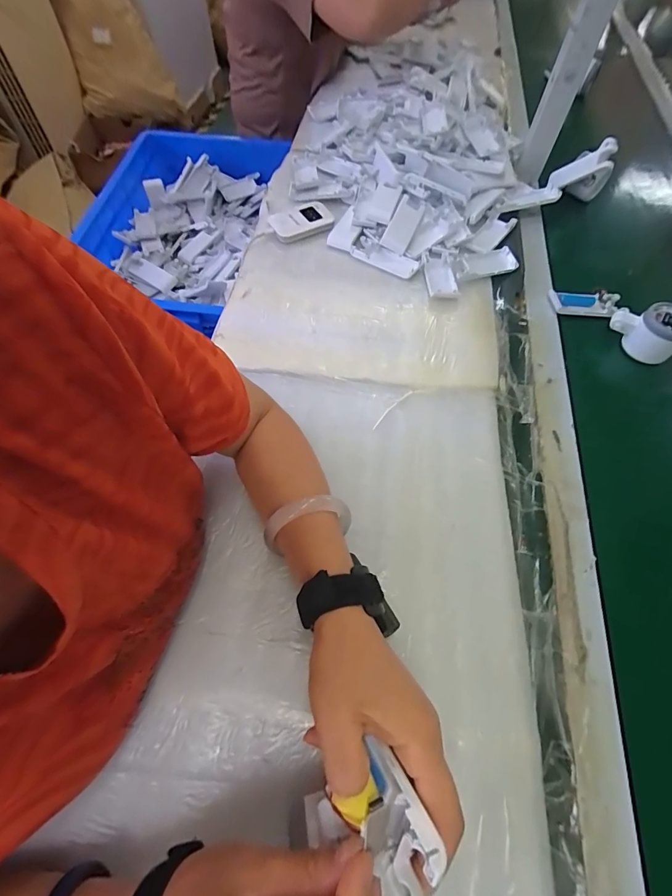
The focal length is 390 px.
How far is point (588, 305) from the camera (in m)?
0.530
